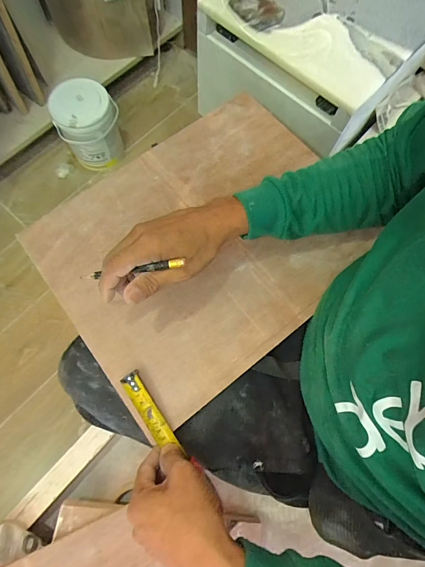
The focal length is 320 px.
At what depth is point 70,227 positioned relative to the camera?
47.9cm

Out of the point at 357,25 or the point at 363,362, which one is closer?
the point at 363,362

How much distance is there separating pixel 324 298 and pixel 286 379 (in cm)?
11.8

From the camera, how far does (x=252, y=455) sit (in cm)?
39.6

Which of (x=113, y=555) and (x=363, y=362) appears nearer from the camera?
(x=363, y=362)

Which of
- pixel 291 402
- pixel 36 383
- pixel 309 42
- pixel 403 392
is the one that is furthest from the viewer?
pixel 36 383

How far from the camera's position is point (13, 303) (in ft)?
3.185

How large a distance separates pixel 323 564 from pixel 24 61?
1282 mm

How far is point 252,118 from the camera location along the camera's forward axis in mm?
539

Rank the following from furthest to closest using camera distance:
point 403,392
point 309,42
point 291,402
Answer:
point 309,42
point 291,402
point 403,392

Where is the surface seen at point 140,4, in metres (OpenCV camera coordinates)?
(-0.223, -0.866, 0.985)

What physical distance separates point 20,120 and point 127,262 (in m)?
1.036

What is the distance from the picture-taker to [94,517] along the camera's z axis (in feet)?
1.462

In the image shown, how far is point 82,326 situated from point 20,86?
96.0 centimetres

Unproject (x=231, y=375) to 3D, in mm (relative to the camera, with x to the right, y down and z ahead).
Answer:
(25, 118, 410)

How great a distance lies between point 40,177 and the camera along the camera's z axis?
1091 mm

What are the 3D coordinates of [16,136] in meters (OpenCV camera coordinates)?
(-0.657, -0.492, 1.063)

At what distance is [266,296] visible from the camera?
438 millimetres

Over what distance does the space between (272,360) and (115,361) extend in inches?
8.17

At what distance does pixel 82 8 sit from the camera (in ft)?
3.139

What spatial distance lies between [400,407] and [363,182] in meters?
0.247

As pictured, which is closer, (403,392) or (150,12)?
(403,392)

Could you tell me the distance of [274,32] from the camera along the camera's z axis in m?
0.555
